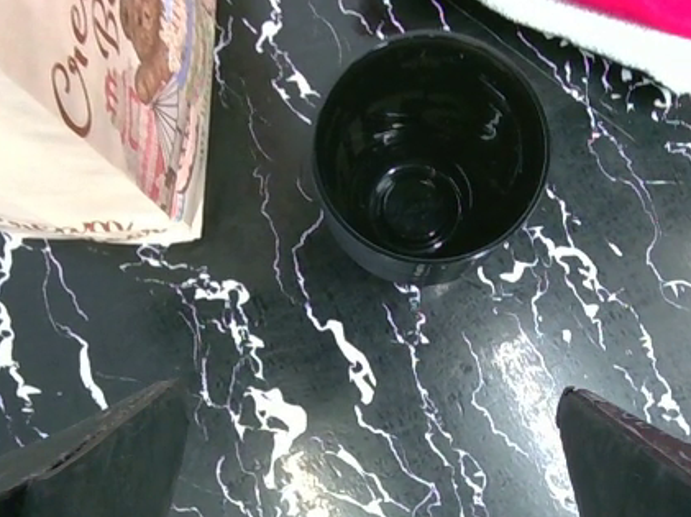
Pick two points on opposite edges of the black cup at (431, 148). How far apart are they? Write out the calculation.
Actual span ≈ 8.9 cm
Edge pixels: (331, 227), (524, 77)
Span in the image = sqrt((524 - 331)^2 + (227 - 77)^2) = 244 px
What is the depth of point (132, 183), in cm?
25.9
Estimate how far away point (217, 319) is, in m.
0.375
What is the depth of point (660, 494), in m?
0.099
